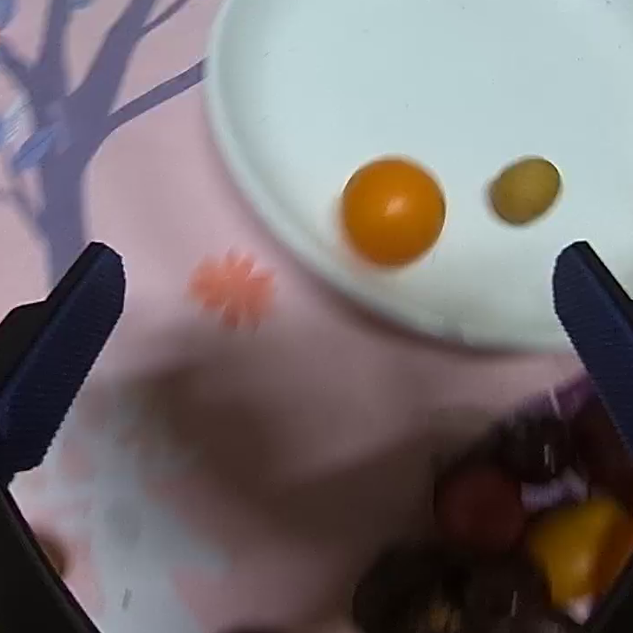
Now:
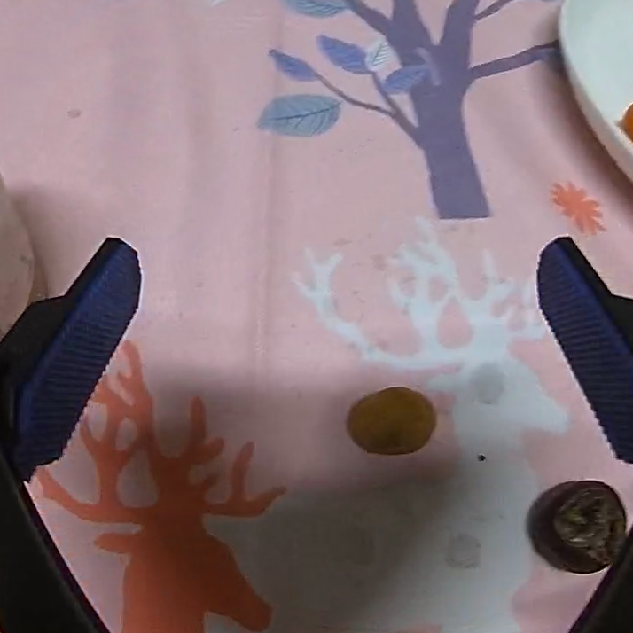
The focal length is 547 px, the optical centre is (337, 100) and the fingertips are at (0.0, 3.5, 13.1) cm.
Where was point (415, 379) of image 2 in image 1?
[45, 517]
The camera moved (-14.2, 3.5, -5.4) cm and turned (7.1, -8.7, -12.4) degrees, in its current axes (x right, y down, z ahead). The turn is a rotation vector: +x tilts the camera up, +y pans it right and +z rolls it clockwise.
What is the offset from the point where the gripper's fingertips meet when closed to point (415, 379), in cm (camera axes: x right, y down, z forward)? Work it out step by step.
Match in image 1: (45, 517)
Lens distortion: too large to triangulate
Estimated depth ~ 17.9 cm
Right of the camera ~ 2.8 cm
Down from the camera ~ 10.2 cm
From the fingertips = (right, down, depth) - fingertips = (2.8, 10.2, 17.9) - (0.0, 3.5, 13.1) = (2.8, 6.7, 4.8) cm
If I closed now, would that point be between the fingertips? no
